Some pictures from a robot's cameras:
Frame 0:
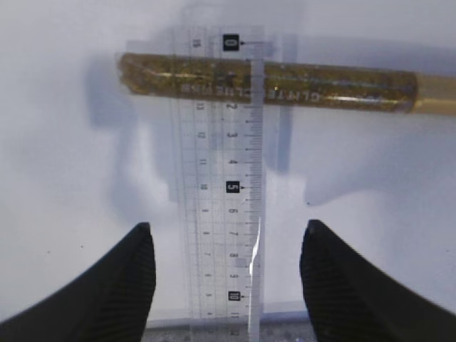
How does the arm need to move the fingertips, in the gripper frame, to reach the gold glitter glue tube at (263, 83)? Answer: Right: 1.3 centimeters, up: 4.8 centimeters and forward: 1.7 centimeters
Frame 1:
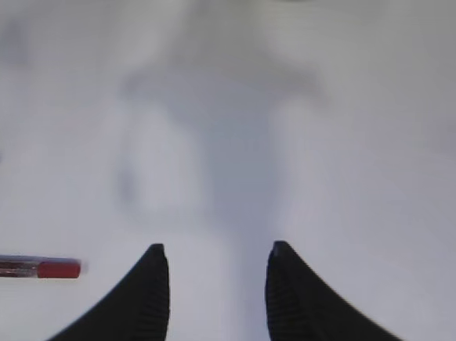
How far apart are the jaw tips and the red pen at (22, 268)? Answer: Roughly 27.5 centimeters
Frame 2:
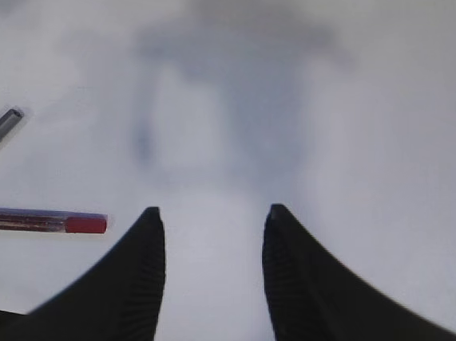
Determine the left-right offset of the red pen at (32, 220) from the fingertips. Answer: Left: 15.3 centimeters
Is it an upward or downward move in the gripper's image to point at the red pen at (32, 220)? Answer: Down
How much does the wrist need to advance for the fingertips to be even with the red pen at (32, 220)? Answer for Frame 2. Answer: Roughly 18.6 centimeters
